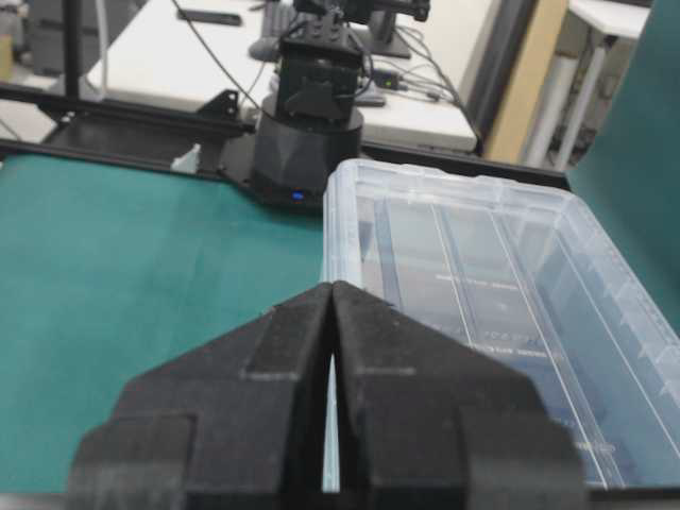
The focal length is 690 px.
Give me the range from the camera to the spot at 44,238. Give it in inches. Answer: The spot at 44,238 is at a depth of 26.3 in.
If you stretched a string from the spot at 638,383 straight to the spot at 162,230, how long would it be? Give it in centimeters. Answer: Taking depth into account, the spot at 638,383 and the spot at 162,230 are 48.4 cm apart.
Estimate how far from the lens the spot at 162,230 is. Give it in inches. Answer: In camera coordinates, the spot at 162,230 has a depth of 27.9 in.
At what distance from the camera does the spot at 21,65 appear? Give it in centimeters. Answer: Measured from the camera, the spot at 21,65 is 288.5 cm away.
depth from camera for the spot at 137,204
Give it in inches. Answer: The range from the camera to the spot at 137,204 is 29.5 in.
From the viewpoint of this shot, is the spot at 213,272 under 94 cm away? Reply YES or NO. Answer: YES
